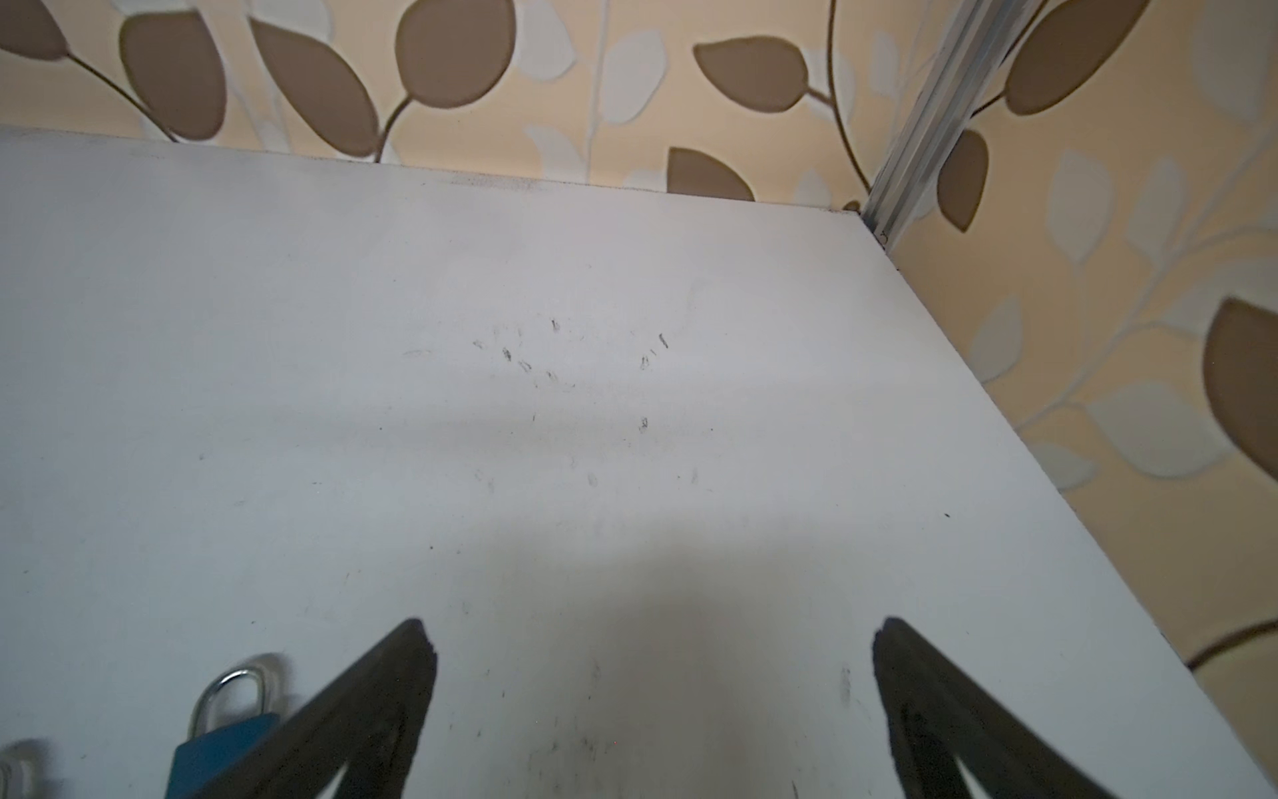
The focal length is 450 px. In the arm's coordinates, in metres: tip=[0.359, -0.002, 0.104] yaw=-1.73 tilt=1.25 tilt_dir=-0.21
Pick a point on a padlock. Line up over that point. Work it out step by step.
Padlock: pixel (210, 750)
Where the gripper would land: (611, 731)
Offset right in the image: about -0.121 m
Offset up in the image: about -0.007 m
Image right, in the arm's axes = (cos(yaw), sin(yaw)) = (cos(-1.73), sin(-1.73)) = (-0.159, -0.987)
Image up, in the arm's axes = (-sin(yaw), cos(yaw)) = (0.987, -0.159)
Move = offset right * image right + offset up * image up = -0.121 * (-0.159, -0.987) + (-0.007) * (0.987, -0.159) = (0.012, 0.121) m
Goal = tip + move = (0.359, -0.002) + (0.012, 0.121) = (0.371, 0.119) m
Length of the move = sqrt(0.012^2 + 0.121^2) = 0.122 m
Lined up before moving (within 0.02 m)? 0.122 >= 0.02, so no
